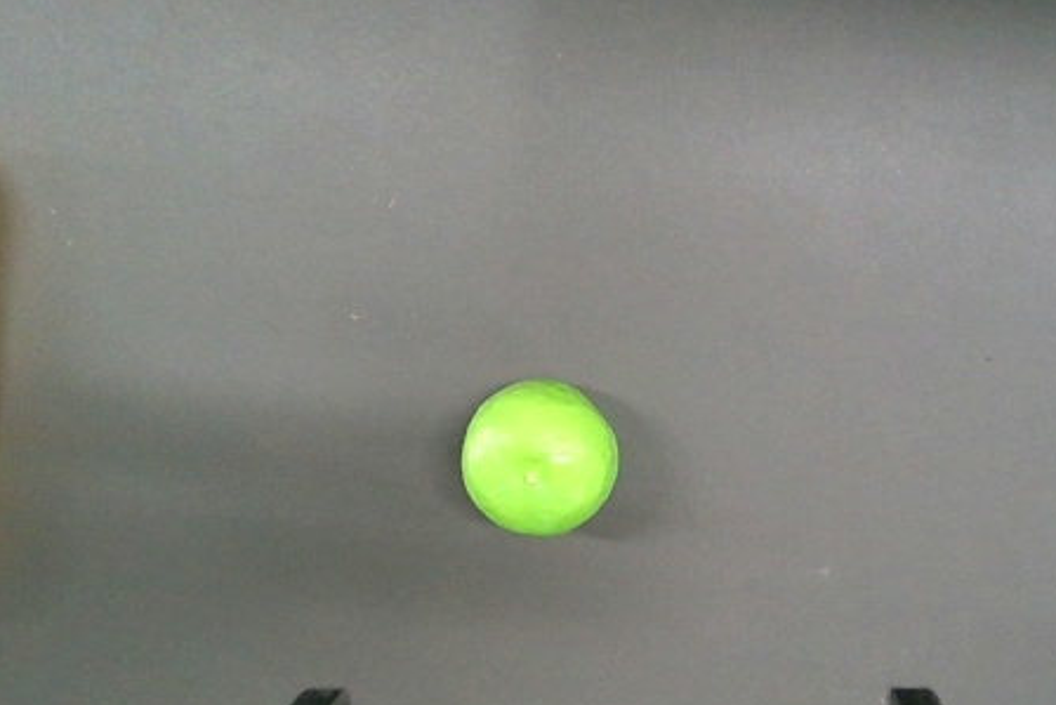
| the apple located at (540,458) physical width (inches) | 3.0 |
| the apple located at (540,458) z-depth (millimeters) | 423 |
